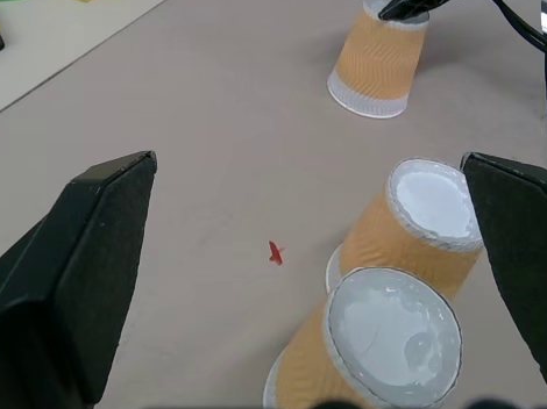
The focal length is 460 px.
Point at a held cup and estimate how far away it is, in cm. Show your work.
Location: (375, 67)
Edge pixels: (357, 114), (399, 21)
Apparent span = √((399 - 357)² + (114 - 21)²) = 102 px
Physical span ≈ 8.1 cm
Distance = focal length · physical span / apparent span = 460 · 8.1 / 102 = 36.5 cm
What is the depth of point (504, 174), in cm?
8.8
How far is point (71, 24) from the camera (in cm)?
40.8
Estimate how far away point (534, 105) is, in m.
0.439
